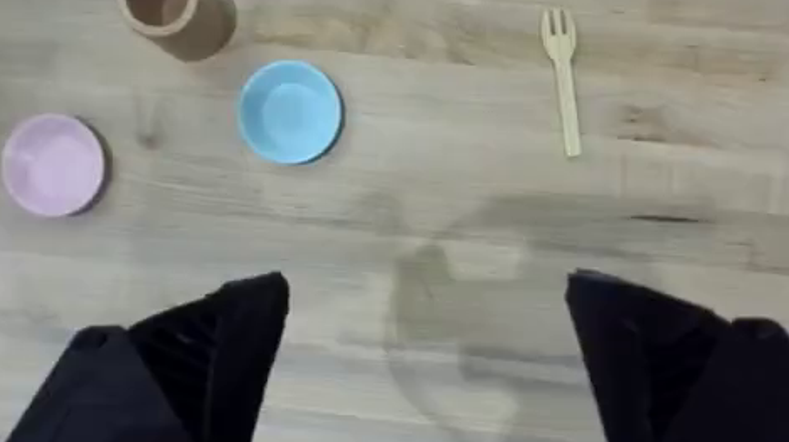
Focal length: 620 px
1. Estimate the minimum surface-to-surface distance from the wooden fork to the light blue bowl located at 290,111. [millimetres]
160
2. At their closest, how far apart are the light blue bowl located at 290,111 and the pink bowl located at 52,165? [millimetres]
107
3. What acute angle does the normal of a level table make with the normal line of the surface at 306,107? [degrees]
5
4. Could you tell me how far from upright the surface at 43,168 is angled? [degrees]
88
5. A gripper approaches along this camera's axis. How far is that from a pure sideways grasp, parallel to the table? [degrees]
87
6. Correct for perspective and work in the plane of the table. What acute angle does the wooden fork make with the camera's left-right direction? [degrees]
87
